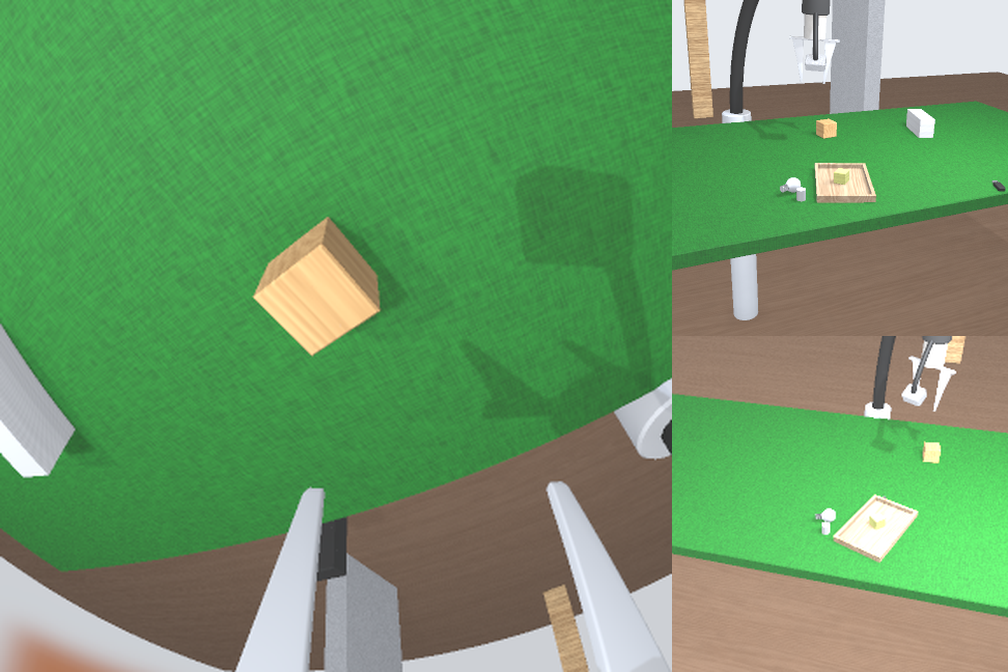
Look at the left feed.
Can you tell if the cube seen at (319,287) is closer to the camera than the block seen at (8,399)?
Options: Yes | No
Yes
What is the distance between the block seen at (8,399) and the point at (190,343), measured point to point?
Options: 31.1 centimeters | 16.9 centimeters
16.9 centimeters
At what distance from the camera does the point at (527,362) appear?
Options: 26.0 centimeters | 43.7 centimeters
26.0 centimeters
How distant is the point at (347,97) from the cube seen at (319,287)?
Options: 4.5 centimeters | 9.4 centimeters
9.4 centimeters
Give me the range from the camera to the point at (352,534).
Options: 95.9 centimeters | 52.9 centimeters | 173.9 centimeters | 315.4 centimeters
173.9 centimeters
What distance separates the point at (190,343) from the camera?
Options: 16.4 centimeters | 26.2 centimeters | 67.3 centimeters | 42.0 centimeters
26.2 centimeters
